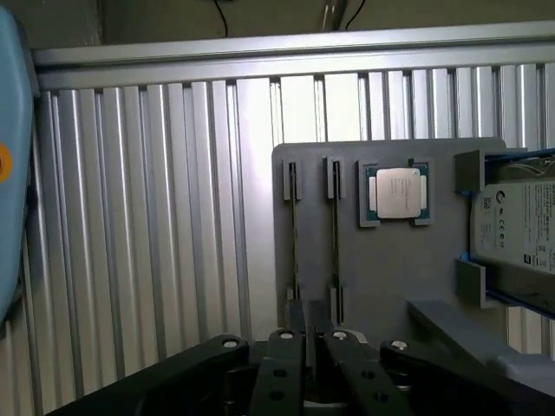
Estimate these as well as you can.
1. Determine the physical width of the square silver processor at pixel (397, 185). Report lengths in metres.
About 0.038 metres, judging by the image.
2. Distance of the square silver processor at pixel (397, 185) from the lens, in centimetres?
It's 28.8 centimetres away.
